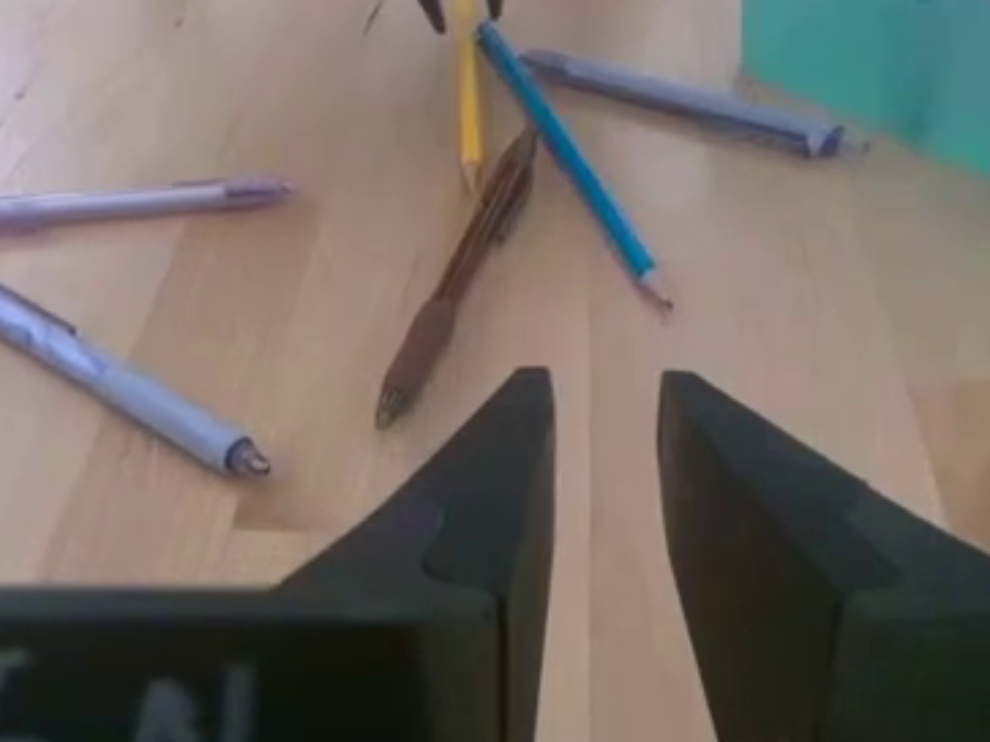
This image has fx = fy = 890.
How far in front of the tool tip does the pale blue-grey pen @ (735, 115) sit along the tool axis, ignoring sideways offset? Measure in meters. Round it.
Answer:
0.24
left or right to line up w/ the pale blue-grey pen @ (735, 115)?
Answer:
right
